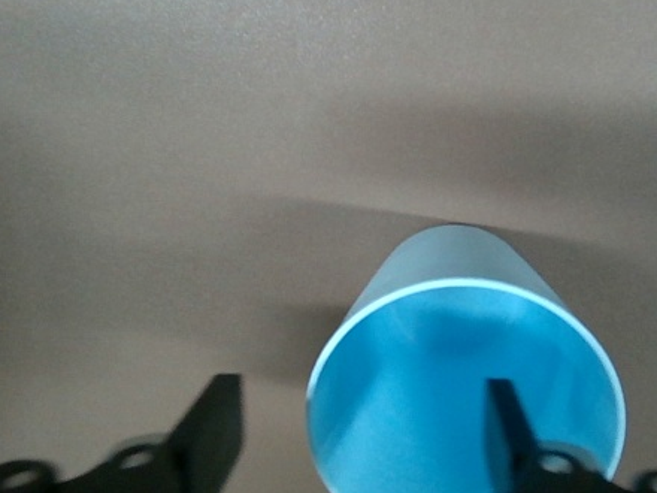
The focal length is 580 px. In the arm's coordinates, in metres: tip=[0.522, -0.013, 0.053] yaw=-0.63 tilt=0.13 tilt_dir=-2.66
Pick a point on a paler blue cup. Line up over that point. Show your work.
Paler blue cup: at (456, 315)
Spot straight below the gripper: (364, 414)
Offset right in the picture ≈ 0.028 m
Offset up in the picture ≈ 0.007 m
Picture right, in the arm's axes = (cos(yaw), sin(yaw)) = (cos(-0.63), sin(-0.63)) = (0.808, -0.589)
Picture up, in the arm's axes = (-sin(yaw), cos(yaw)) = (0.589, 0.808)
Move = offset right * picture right + offset up * picture up = 0.028 * (0.808, -0.589) + 0.007 * (0.589, 0.808) = (0.027, -0.011) m
Goal = tip + move = (0.522, -0.013) + (0.027, -0.011) = (0.549, -0.024) m
Distance to move = sqrt(0.027^2 + (-0.011)^2) = 0.029 m
Lined up before moving (within 0.02 m)? 0.029 >= 0.02, so no
